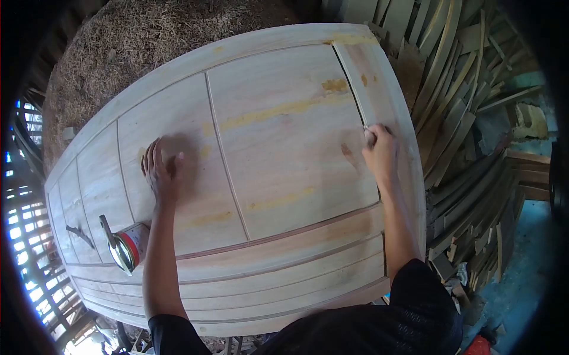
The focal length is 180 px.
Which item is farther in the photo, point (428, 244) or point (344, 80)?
point (428, 244)

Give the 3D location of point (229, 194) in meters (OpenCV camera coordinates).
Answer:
(-0.132, 0.026, 0.402)

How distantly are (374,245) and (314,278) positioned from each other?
0.196 metres

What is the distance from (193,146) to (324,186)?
319mm

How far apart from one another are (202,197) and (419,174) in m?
0.586

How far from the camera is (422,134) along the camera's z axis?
39.95 inches

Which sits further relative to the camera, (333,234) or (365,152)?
(333,234)

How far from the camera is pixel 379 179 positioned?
35.2 cm

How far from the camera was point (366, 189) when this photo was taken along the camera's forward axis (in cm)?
42.2

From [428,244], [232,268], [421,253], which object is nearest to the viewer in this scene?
[232,268]

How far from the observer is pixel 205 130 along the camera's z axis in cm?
38.2

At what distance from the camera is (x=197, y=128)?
37.8cm

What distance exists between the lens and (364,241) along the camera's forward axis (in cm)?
44.5

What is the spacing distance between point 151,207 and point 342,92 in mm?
580

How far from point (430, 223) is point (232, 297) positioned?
1.843 meters

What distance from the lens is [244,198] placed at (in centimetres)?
40.5

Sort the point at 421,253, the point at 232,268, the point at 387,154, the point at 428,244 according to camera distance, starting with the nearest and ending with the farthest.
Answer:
the point at 387,154
the point at 232,268
the point at 421,253
the point at 428,244

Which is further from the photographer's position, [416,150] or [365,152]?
[416,150]

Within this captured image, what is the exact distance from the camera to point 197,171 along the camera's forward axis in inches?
15.22

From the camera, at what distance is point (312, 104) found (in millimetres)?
397

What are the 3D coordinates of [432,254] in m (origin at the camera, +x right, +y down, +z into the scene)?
(1.385, 0.683, 1.219)

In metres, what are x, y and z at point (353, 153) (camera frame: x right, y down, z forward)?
(0.159, -0.070, 0.414)

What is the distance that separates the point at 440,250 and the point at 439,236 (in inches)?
5.94
